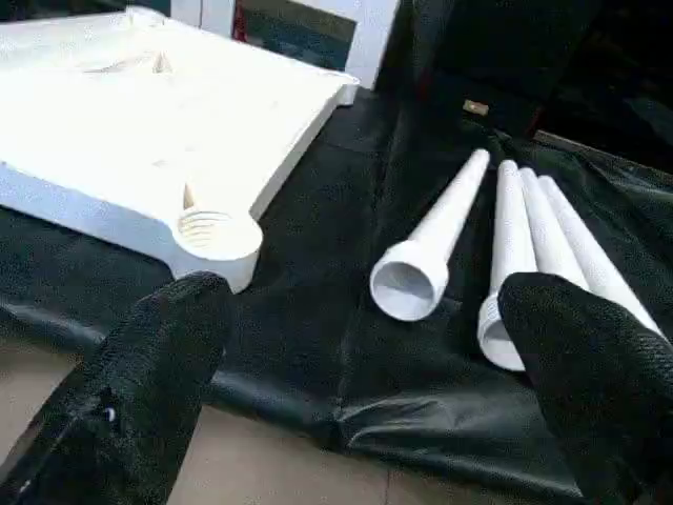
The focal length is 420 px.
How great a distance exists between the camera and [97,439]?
5.6cm

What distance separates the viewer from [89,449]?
2.16 inches

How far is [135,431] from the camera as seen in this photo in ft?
0.204

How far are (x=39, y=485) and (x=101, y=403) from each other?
0.036ft

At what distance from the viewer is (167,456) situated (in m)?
0.071

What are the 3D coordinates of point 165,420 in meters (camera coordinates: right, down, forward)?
(-0.029, 0.028, 0.070)

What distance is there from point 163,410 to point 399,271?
260 millimetres

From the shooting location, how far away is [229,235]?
11.32 inches

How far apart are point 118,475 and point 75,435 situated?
0.011 metres

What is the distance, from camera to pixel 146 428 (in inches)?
2.55

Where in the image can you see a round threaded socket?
(211,226)

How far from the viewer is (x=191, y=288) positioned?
84 mm

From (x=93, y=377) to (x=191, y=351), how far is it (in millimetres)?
20

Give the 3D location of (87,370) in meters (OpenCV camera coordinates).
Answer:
(-0.038, 0.018, 0.063)

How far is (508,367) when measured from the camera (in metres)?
0.288
